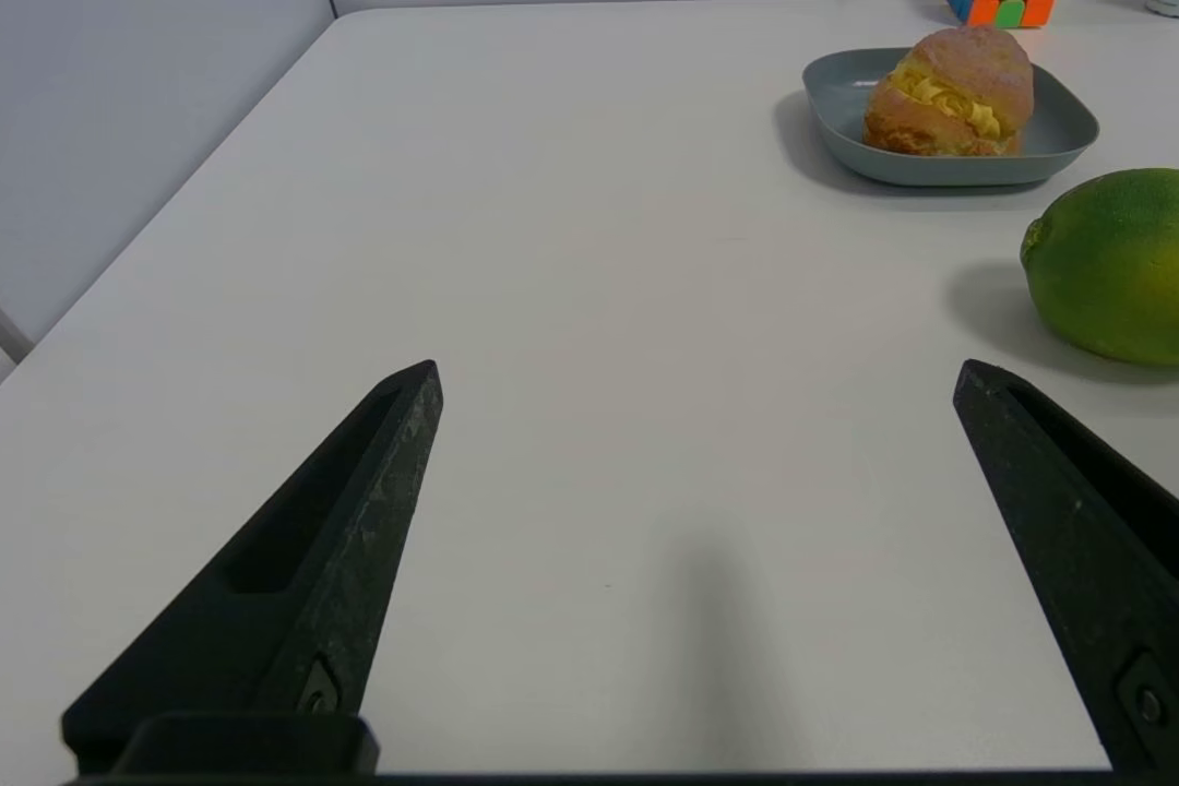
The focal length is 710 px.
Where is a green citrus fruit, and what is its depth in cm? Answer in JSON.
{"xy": [1176, 266], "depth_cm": 20.8}
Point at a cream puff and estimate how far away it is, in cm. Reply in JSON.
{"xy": [950, 91], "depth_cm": 30.6}
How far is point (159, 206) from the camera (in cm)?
35.1
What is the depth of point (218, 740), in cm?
5.6
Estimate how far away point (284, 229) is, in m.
0.33
